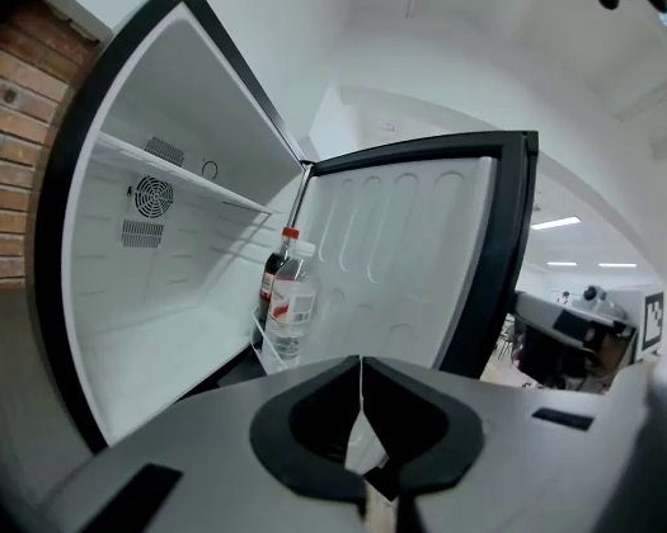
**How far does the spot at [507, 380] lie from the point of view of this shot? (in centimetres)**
roughly 179.1 cm

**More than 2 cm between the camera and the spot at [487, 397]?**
yes

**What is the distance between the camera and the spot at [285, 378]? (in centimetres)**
roughly 8.0 cm

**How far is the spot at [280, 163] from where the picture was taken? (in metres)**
roughly 0.385 m

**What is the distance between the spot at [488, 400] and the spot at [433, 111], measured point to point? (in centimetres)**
roughly 156.9 cm

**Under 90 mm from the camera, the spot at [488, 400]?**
yes

